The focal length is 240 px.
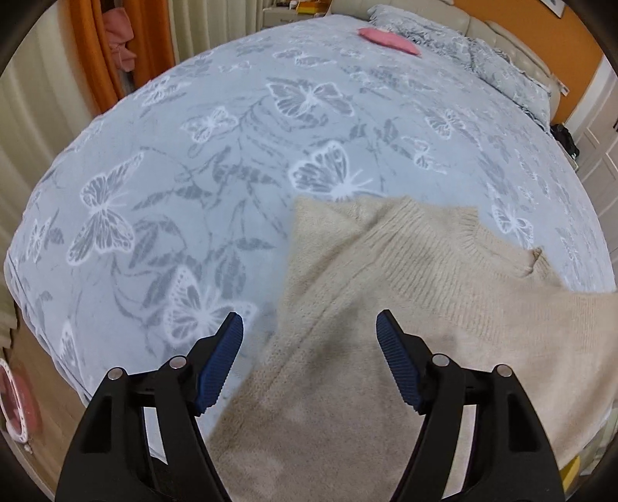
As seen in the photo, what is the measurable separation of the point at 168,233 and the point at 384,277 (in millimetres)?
172

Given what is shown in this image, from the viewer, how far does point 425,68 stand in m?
0.521

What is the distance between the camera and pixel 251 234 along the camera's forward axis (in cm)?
17.9

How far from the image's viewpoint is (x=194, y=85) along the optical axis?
28.2 centimetres

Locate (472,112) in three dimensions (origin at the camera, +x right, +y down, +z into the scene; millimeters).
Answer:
(406, -342, 406)

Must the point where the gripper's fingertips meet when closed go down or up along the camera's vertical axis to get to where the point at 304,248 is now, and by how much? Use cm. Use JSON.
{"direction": "up", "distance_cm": 3.6}

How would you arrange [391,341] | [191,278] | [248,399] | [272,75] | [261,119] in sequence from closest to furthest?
[391,341] < [248,399] < [191,278] < [261,119] < [272,75]

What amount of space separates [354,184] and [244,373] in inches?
7.22

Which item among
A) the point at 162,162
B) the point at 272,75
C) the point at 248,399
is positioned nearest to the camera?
the point at 248,399

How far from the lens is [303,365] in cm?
13.5

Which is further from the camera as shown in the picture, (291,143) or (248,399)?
(291,143)

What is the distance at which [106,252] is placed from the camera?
0.502ft

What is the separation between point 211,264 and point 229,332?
8.0cm

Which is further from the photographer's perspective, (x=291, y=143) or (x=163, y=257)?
(x=291, y=143)

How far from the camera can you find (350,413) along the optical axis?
0.126 m

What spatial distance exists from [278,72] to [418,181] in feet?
0.979

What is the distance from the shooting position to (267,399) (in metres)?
0.124

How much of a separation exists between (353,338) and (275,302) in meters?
0.058

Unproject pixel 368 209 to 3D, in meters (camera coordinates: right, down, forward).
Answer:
(0.051, -0.035, 0.193)

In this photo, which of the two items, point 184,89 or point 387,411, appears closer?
point 387,411

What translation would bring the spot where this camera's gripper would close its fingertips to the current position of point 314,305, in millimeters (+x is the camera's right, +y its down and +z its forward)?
(5, 0, 18)

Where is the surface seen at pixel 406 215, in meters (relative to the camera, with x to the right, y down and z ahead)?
(0.084, -0.030, 0.189)

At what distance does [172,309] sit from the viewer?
145mm

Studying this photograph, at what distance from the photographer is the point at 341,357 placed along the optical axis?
0.141 meters

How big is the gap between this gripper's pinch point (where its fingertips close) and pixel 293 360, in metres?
0.034

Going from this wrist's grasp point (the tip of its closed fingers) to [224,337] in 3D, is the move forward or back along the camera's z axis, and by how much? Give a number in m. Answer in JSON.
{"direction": "back", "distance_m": 0.038}

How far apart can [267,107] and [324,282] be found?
234 mm
